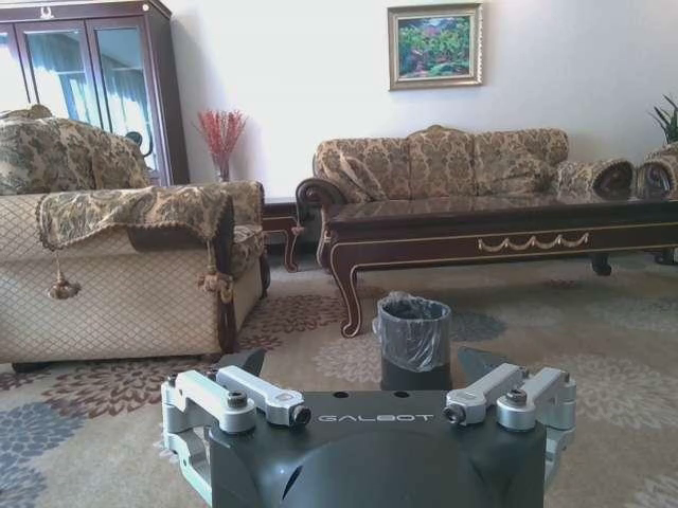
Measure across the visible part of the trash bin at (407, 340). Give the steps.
Physical size ≈ 19.9 cm
Edges: (381, 341), (449, 340)
Size in the image = √((449 - 381)² + (341 - 340)²) = 68 px
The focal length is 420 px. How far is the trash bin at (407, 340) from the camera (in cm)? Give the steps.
Depth = focal length × physical size / size in the image = 420 × 19.9 / 68 = 122.9 cm
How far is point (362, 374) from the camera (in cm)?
143.8
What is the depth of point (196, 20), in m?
3.37
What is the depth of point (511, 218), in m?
1.66
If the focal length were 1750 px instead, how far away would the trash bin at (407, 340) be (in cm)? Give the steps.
Depth = focal length × physical size / size in the image = 1750 × 19.9 / 68 = 512.1 cm
